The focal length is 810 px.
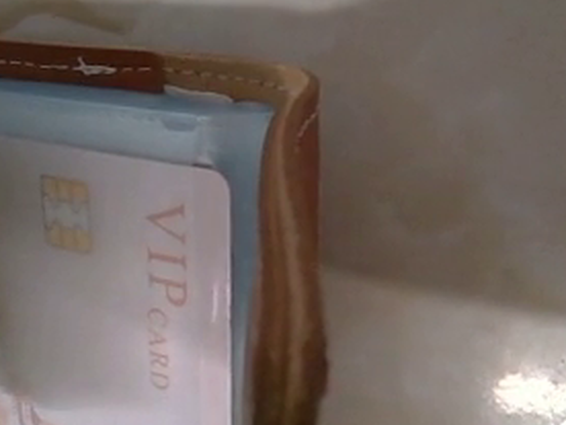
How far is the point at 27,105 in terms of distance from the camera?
0.122 meters

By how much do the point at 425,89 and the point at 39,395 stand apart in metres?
0.083

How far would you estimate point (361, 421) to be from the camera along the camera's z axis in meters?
0.134

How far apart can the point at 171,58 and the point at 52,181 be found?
2.6cm

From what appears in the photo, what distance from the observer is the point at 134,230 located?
0.395 feet

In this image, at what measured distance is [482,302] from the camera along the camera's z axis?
121 millimetres

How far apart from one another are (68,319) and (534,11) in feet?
0.276

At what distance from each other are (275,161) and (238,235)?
12 mm

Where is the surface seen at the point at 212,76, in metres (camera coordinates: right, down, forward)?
(-0.010, -0.020, 0.119)

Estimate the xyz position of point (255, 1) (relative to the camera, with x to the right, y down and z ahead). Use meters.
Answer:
(-0.004, -0.031, 0.120)

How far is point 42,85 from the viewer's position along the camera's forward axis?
0.125 m

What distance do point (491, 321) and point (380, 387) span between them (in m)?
0.022

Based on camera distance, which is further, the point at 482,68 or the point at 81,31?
the point at 81,31

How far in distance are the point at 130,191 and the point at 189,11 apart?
0.096ft

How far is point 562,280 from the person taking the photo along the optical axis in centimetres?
11.6

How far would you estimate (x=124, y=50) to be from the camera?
124 millimetres

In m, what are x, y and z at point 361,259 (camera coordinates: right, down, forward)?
(0.012, 0.007, 0.126)

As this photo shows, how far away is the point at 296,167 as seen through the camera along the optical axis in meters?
0.117

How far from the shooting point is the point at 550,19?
10.7 centimetres
